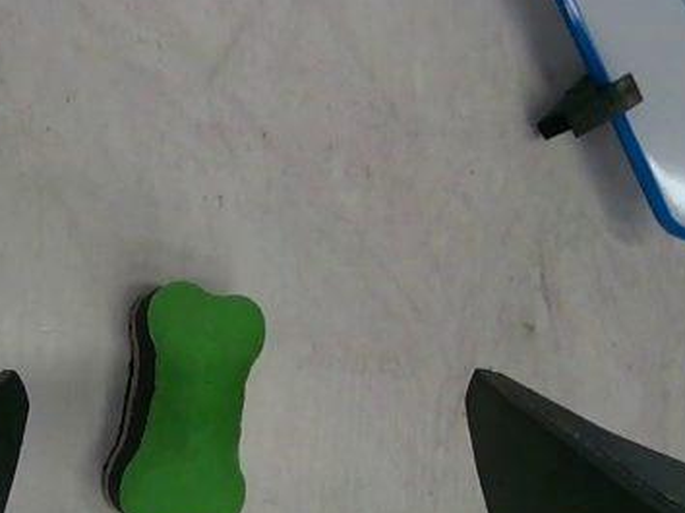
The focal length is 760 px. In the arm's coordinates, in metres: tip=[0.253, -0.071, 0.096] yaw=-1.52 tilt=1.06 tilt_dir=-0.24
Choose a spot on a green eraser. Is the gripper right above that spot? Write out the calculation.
Green eraser: at (173, 471)
Spot straight below the gripper: (109, 385)
Offset right in the picture ≈ 0.015 m
Offset up in the picture ≈ -0.025 m
Picture right, in the arm's axes = (cos(yaw), sin(yaw)) = (cos(-1.52), sin(-1.52)) = (0.051, -0.999)
Picture up, in the arm's axes = (-sin(yaw), cos(yaw)) = (0.999, 0.051)
Move = offset right · picture right + offset up · picture up = 0.015 · (0.051, -0.999) + (-0.025) · (0.999, 0.051) = (-0.024, -0.016) m
Target = tip + move = (0.253, -0.071) + (-0.024, -0.016) = (0.229, -0.087) m
Length of the move = √((-0.024)² + (-0.016)²) = 0.029 m
Lined up (within 0.02 m)? 0.029 ≥ 0.02, so no
